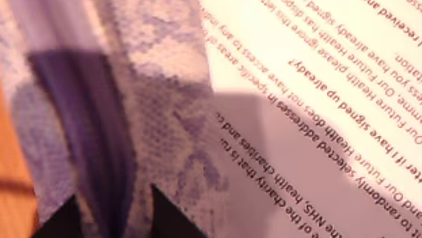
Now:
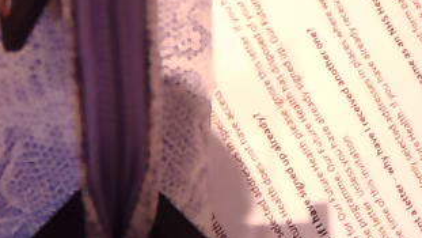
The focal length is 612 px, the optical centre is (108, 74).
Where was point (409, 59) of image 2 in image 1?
out of view
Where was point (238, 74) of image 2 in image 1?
[261, 27]
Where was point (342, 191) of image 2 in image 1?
[411, 112]
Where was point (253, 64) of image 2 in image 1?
[273, 14]
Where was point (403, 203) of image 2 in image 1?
out of view
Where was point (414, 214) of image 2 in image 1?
out of view
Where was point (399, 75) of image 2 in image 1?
out of view
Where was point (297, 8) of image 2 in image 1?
out of view
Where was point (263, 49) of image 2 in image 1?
out of view
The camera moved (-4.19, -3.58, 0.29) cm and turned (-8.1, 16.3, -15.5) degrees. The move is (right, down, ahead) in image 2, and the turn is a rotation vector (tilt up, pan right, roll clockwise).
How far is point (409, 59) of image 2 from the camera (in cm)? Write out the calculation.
Match in image 1: out of view, so can't triangulate
Depth ≈ 20.2 cm
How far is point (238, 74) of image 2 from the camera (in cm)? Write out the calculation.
Match in image 1: (261, 27)
Lens distortion: small
Without the rotation = (261, 27) rotated by (8.1, -16.3, 15.5) degrees = (105, -39)
Disparity in x = 105 - 238 = -133 px
Pixels from centre = 105 - 108 = -3 px
Depth = (focal length * move right - pixels from centre * move ahead) / disparity = (612 * (-4.19) - (-3) * 0.29) / (-133) = (-2564.28 - (-0.87)) / (-133) = -2563.41 / (-133) = 19.3 cm
